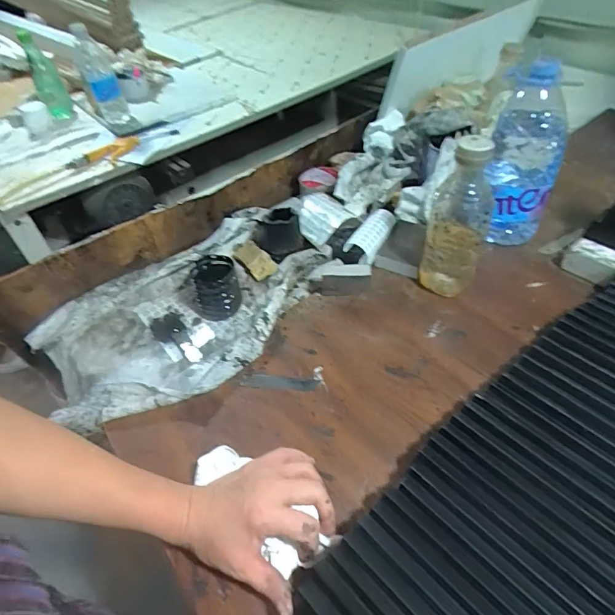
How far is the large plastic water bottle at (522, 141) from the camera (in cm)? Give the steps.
Endpoints: (543, 58), (511, 246)
Physical size: about 25.6 cm
Apparent size = sqrt((543 - 511)^2 + (246 - 58)^2) = 191 px
Focal length: about 430 px
Depth = focal length * physical size / apparent size = 430 * 25.6 / 191 = 57.6 cm
